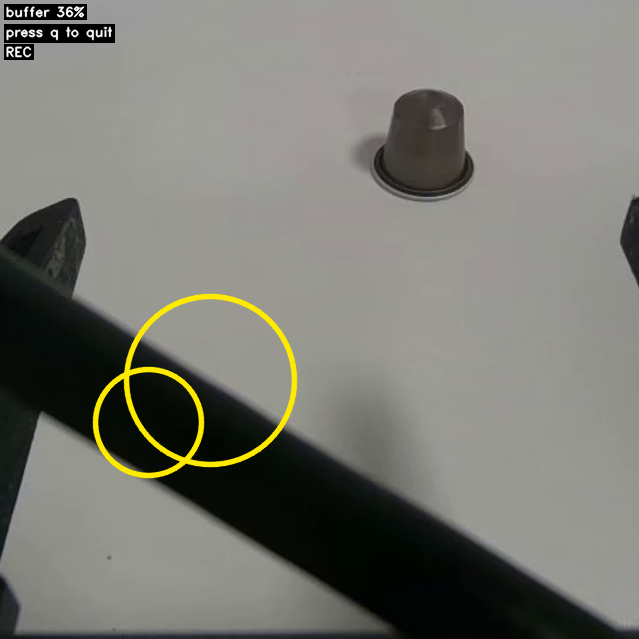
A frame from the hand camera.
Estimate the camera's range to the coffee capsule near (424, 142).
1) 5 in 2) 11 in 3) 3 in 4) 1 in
2)
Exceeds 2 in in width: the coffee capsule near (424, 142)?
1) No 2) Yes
1)
